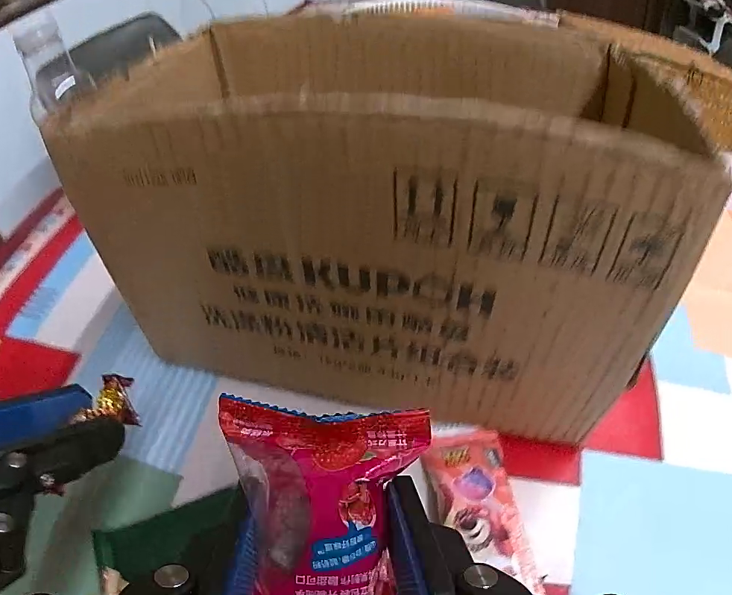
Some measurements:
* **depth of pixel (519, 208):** 11.6 centimetres.
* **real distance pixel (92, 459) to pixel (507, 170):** 15.2 centimetres.
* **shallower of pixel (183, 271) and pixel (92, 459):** Pixel (92, 459).
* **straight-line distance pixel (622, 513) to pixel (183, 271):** 22.4 centimetres.
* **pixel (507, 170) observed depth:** 10.9 centimetres.
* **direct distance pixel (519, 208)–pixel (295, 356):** 12.0 centimetres.
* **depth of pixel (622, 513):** 17.4 centimetres.
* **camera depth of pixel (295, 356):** 19.9 centimetres.
